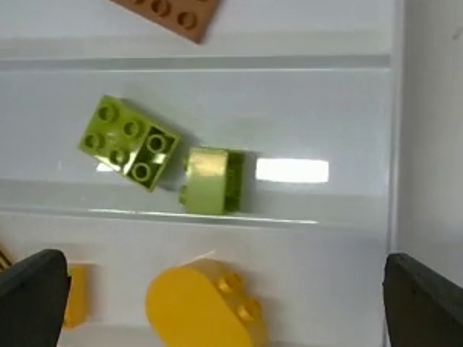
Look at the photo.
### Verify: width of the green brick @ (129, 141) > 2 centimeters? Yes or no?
Yes.

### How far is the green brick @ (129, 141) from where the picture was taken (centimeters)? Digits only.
31

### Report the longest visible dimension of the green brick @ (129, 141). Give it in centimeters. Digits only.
5

